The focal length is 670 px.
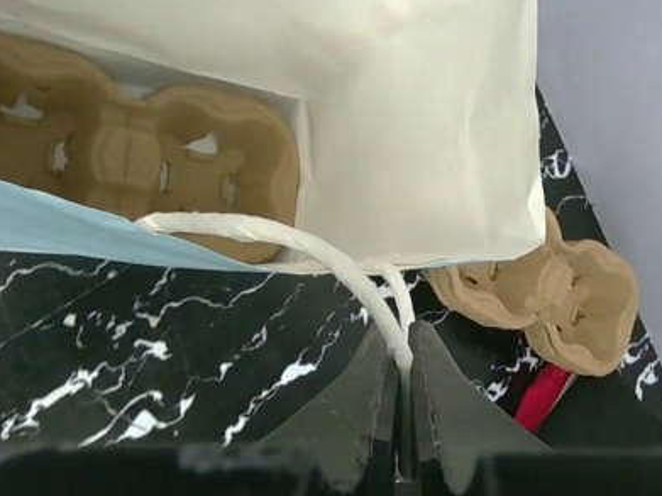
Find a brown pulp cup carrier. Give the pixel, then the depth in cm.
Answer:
[99,146], 37.6 cm

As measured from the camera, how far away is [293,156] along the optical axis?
421mm

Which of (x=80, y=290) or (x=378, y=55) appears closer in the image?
(x=378, y=55)

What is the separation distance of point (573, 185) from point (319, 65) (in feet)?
1.172

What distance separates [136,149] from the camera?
0.385 m

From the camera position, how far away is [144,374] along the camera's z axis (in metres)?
0.440

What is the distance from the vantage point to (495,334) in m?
0.579

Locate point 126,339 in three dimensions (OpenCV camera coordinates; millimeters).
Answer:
(-128, 58, 436)

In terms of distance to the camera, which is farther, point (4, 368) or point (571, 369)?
point (571, 369)

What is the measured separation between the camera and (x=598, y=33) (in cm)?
53.3

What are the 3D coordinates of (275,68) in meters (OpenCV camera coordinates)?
(-0.032, -0.105, 0.393)

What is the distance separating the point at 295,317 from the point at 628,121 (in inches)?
13.19

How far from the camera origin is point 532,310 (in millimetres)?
509

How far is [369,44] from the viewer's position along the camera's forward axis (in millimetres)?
332

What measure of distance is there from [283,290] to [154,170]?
138 millimetres

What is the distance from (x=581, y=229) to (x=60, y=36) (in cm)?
48.2

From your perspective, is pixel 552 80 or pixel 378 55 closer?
pixel 378 55

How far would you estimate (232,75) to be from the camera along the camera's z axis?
1.330ft
